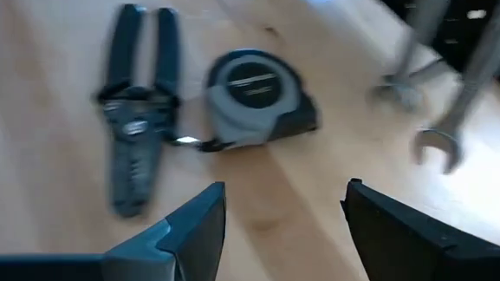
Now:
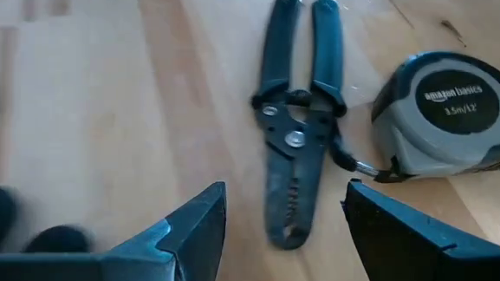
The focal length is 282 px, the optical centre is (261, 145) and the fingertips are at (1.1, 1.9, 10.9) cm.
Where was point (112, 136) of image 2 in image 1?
out of view
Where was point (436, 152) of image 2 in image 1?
[240, 123]
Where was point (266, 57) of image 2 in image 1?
[111, 59]
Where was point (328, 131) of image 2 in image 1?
[166, 118]
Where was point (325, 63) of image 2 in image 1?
[163, 63]
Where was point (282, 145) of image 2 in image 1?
[122, 133]
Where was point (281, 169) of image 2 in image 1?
[124, 152]
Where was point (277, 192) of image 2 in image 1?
[120, 171]
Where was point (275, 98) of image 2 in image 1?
[117, 95]
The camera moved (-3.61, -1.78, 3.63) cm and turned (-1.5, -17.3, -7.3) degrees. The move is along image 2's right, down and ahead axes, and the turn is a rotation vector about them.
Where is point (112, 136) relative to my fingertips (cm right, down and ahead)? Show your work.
Same point in image 1: out of view, so can't triangulate
Depth by eye ≈ 14.7 cm
Right of the camera = (x - centre x) · depth / focal length = (112 - 261) · 14.7 / 282 = -7.8 cm
Down from the camera = (y - centre y) · depth / focal length = (136 - 145) · 14.7 / 282 = -0.5 cm
From the fingertips = (right, down, depth) - fingertips = (-7.8, -0.5, 14.7) - (1.1, 1.9, 10.9) = (-8.9, -2.4, 3.8) cm
Between the fingers? no
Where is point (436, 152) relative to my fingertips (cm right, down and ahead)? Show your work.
Same point in image 1: (240, 123)
Lens distortion: small
Without the rotation = (240, 123) rotated by (1.5, 17.3, 7.3) degrees = (330, 118)
Shift in x = 330 - 436 = -106 px
Pixels from centre = 330 - 261 = 69 px
Depth = (focal length · move right - pixels from centre · move ahead) / shift = (282 · (-3.61) - 69 · 3.63) / (-106) = (-1018.02 - 250.47) / (-106) = -1268.49 / (-106) = 12.0 cm
Right of the camera = (x - centre x) · depth / focal length = (436 - 261) · 12.0 / 282 = 7.4 cm
Down from the camera = (y - centre y) · depth / focal length = (152 - 145) · 12.0 / 282 = 0.3 cm
From the fingertips = (right, down, depth) - fingertips = (7.4, 0.3, 12.0) - (1.1, 1.9, 10.9) = (6.3, -1.6, 1.1) cm
Between the fingers? no
